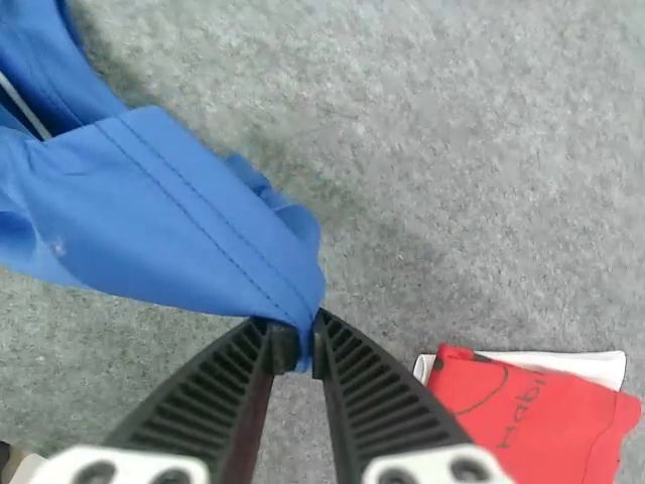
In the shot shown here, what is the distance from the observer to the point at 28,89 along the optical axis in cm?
19.5

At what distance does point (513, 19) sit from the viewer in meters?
0.321

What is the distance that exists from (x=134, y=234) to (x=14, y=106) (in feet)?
0.380

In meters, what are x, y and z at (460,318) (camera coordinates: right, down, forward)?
(0.090, 0.053, 0.318)

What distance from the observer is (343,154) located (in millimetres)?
282

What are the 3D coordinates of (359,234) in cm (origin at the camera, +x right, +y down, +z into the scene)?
(1.7, -0.5, 28.9)

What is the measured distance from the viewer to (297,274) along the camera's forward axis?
0.136m

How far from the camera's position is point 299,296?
0.134m

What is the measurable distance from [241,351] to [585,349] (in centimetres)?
33.4

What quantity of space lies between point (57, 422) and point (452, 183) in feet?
0.886

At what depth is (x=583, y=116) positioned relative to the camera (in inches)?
13.63

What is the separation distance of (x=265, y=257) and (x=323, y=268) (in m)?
0.151

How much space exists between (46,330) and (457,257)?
24.8cm

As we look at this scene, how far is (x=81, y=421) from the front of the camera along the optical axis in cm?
23.6

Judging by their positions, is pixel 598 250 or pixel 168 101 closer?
pixel 168 101

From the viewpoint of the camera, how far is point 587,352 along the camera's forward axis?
35.6 centimetres

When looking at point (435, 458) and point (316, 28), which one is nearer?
point (435, 458)

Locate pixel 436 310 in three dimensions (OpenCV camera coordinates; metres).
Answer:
(0.072, 0.046, 0.312)

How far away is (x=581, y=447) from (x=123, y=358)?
0.302 meters

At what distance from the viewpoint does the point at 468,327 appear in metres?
0.322

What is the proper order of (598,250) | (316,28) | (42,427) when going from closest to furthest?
(42,427) < (316,28) < (598,250)

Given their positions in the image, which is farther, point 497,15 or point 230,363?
point 497,15

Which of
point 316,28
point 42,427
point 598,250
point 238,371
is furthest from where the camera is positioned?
point 598,250
